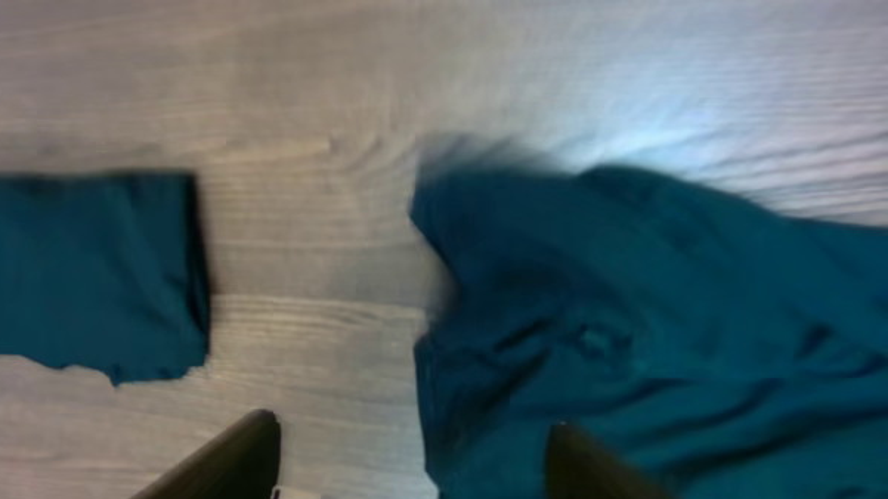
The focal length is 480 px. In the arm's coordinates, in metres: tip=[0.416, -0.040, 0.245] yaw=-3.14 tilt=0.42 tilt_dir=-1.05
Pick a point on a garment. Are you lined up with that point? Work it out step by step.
Garment: at (667, 316)
Where the gripper would land: (491, 282)
Gap right in the picture: about 0.113 m
Gap up in the picture: about -0.017 m
Picture right, in the arm's axes = (cos(yaw), sin(yaw)) = (cos(-3.14), sin(-3.14)) = (-1.000, -0.002)
Picture up, in the arm's axes = (-sin(yaw), cos(yaw)) = (0.002, -1.000)
Move = gap right * picture right + gap up * picture up = 0.113 * (-1.000, -0.002) + (-0.017) * (0.002, -1.000) = (-0.113, 0.017) m
Target = tip + move = (0.416, -0.040) + (-0.113, 0.017) = (0.303, -0.023) m
Length of the move = sqrt((-0.113)^2 + 0.017^2) = 0.114 m
Lined up (within 0.02 m)? 0.114 >= 0.02, so no
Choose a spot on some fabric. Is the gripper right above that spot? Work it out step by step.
Fabric: at (76, 278)
Where the gripper would land: (491, 282)
Gap right in the picture: about -0.307 m
Gap up in the picture: about -0.004 m
Picture right, in the arm's axes = (cos(yaw), sin(yaw)) = (cos(-3.14), sin(-3.14)) = (-1.000, -0.002)
Picture up, in the arm's axes = (-sin(yaw), cos(yaw)) = (0.002, -1.000)
Move = gap right * picture right + gap up * picture up = -0.307 * (-1.000, -0.002) + (-0.004) * (0.002, -1.000) = (0.307, 0.005) m
Target = tip + move = (0.416, -0.040) + (0.307, 0.005) = (0.723, -0.035) m
Length of the move = sqrt(0.307^2 + 0.005^2) = 0.307 m
Lined up (within 0.02 m)? 0.307 >= 0.02, so no
